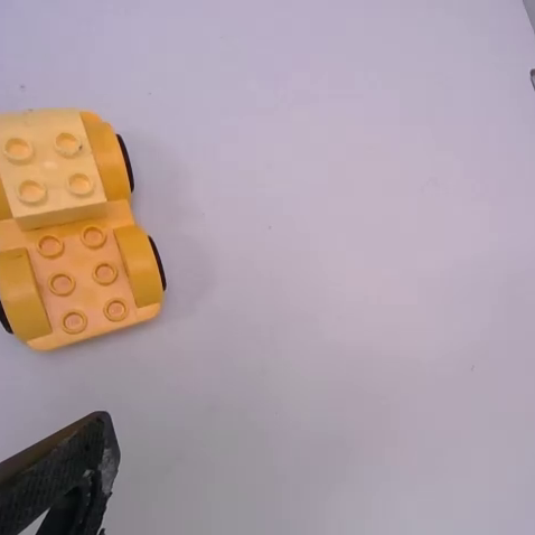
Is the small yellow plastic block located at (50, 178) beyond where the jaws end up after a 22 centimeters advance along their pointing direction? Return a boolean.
false
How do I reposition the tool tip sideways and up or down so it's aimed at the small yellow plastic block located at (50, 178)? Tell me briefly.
10.5 centimeters to the left and 3.4 centimeters up.
